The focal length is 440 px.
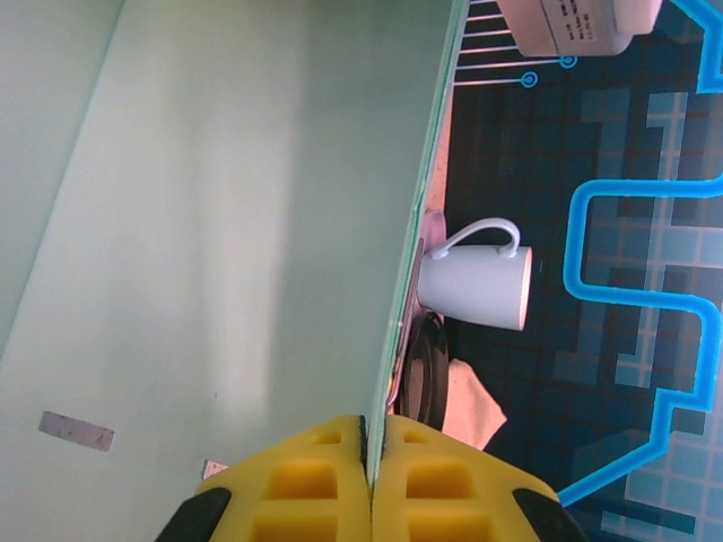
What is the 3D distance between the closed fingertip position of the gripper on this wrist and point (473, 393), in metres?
0.465

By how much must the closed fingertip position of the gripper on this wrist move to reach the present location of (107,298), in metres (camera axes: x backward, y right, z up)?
(-0.063, -0.092, 0.026)

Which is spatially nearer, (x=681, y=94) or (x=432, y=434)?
(x=432, y=434)

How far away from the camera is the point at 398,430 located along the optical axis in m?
0.081

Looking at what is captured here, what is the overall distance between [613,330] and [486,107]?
11.43 inches

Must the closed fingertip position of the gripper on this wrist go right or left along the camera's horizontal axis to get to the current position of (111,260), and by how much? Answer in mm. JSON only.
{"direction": "left", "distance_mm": 91}

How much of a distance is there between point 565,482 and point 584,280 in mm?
238

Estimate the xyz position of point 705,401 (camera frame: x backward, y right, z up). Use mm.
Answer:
(-454, 355, -131)

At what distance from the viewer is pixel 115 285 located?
0.155m

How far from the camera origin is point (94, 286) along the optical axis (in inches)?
6.16

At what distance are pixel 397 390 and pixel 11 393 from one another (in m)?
0.289

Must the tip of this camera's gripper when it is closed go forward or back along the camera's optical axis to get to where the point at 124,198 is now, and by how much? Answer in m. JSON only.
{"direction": "forward", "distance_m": 0.062}

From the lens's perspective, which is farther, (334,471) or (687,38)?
(687,38)

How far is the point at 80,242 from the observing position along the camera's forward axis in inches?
6.18

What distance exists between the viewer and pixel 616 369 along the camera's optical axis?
48.4 cm

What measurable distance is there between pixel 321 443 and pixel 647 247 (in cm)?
49.9

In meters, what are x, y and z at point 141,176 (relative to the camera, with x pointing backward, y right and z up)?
(-0.153, -0.077, 0.034)

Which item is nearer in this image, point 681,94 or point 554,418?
point 681,94

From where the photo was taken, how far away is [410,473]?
0.069 meters

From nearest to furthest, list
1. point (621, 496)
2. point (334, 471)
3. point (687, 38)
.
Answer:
point (334, 471) → point (687, 38) → point (621, 496)

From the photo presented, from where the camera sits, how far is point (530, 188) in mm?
504

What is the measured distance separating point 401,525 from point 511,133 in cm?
52.1

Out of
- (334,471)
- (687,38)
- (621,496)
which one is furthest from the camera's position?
(621,496)

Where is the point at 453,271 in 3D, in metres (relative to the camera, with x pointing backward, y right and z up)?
(-0.432, 0.088, 0.004)

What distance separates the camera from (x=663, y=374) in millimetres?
467

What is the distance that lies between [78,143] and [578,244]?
47.7 centimetres

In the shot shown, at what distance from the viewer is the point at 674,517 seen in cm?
47.2
